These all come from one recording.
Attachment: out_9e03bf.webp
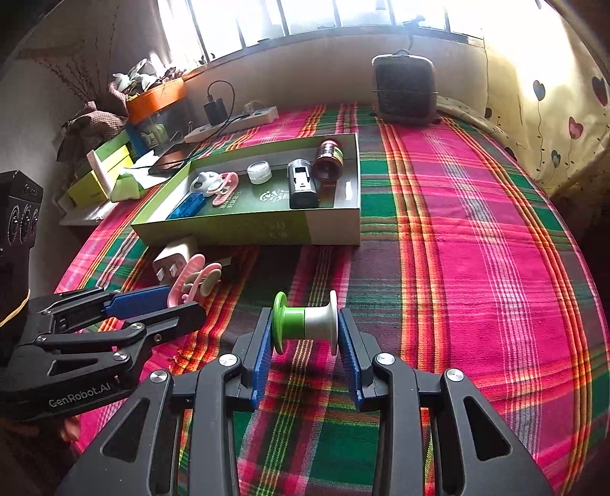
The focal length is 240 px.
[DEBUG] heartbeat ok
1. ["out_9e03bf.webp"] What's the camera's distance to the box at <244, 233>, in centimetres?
From where the picture was taken, the box at <244, 233> is about 18.6 cm away.
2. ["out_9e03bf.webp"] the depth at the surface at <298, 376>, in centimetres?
Judging by eye, the surface at <298, 376> is 12.0 cm from the camera.
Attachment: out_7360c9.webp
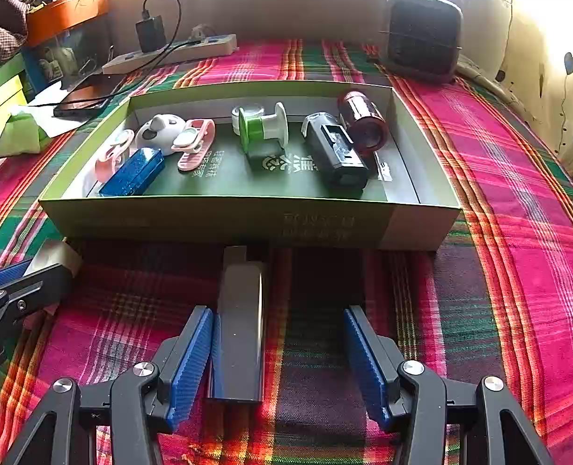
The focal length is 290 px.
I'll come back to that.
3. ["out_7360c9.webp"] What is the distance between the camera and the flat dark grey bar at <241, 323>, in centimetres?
Seen from the camera, the flat dark grey bar at <241, 323> lies at a depth of 11.5 cm.
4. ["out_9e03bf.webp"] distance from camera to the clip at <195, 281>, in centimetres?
From the lens, the clip at <195, 281> is about 15.9 cm away.
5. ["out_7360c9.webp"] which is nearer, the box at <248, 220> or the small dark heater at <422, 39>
Between the box at <248, 220> and the small dark heater at <422, 39>, the one closer to the camera is the box.
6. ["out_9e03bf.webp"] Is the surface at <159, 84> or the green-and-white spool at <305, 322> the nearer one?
From the camera's viewpoint, the closer of the surface at <159, 84> and the green-and-white spool at <305, 322> is the green-and-white spool at <305, 322>.
